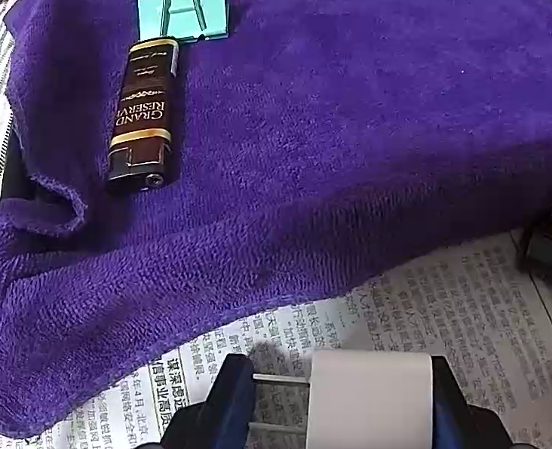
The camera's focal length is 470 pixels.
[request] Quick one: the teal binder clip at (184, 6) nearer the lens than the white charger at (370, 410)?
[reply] no
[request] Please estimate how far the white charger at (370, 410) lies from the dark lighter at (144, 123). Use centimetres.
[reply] 12.1 centimetres
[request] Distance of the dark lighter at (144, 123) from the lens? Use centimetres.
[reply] 15.9 centimetres
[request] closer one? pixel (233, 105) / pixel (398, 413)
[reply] pixel (398, 413)
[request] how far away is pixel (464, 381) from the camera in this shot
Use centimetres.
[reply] 11.7 centimetres
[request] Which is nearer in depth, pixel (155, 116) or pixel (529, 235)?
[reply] pixel (529, 235)
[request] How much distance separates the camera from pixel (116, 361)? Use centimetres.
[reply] 12.0 centimetres
